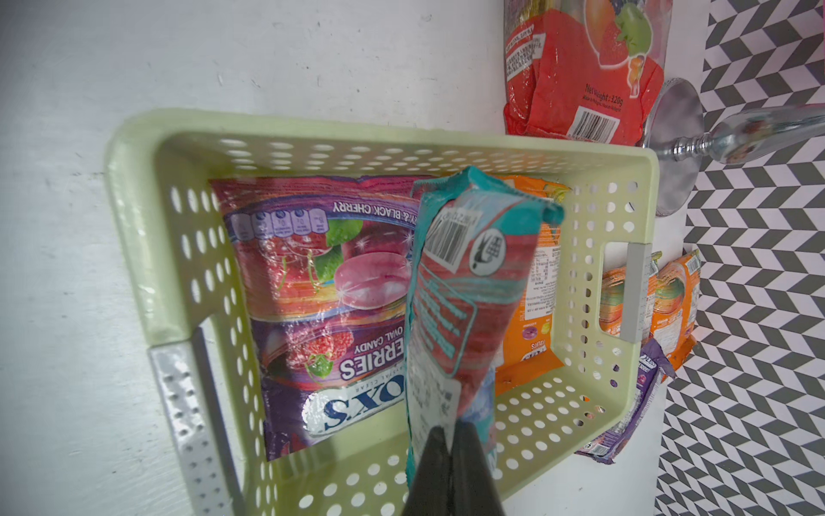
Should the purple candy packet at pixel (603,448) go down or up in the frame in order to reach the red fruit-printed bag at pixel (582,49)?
Up

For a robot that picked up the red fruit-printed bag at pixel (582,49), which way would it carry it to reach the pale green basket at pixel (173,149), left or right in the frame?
Left

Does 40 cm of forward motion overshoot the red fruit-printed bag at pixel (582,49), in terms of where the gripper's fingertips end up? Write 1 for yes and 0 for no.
1

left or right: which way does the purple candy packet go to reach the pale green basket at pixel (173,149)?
Left

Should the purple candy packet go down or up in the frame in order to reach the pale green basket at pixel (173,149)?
Up

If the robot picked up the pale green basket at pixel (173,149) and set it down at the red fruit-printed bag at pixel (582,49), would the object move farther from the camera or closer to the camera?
Farther

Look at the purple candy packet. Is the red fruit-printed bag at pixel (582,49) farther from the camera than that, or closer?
Closer

